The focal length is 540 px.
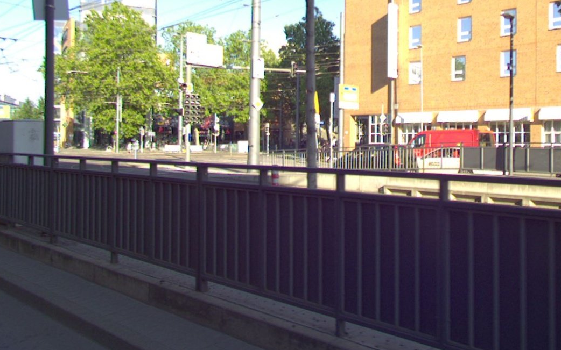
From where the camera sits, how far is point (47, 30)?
269 inches

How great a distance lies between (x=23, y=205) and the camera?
22.4ft

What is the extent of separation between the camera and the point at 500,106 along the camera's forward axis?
3540cm

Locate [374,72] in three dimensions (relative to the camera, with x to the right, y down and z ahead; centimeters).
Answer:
(788, -832, 4380)

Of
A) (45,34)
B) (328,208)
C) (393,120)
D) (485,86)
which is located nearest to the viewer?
(45,34)

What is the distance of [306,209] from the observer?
11.4 metres

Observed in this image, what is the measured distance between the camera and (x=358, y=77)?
148ft

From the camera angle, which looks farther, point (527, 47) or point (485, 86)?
point (485, 86)

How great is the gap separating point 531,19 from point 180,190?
1095 inches

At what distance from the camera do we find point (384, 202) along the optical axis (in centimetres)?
1263

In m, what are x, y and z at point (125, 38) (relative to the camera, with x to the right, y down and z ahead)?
(-20.60, -17.91, 73.66)

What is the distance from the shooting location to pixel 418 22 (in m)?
40.1

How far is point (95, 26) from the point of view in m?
80.0

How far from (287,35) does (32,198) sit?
7212cm

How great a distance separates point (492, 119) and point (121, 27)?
58.8 metres

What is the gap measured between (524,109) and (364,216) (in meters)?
28.3

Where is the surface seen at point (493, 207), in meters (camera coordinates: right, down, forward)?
(4.68, 0.72, 11.41)

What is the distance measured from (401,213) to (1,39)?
19866 millimetres

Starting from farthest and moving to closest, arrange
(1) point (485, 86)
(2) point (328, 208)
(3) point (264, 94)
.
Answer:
(3) point (264, 94) > (1) point (485, 86) > (2) point (328, 208)

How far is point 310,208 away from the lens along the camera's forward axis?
11681mm

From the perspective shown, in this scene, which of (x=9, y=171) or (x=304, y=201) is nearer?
(x=9, y=171)

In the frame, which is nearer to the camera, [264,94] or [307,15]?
[307,15]

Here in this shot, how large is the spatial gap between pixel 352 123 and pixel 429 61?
9433 millimetres
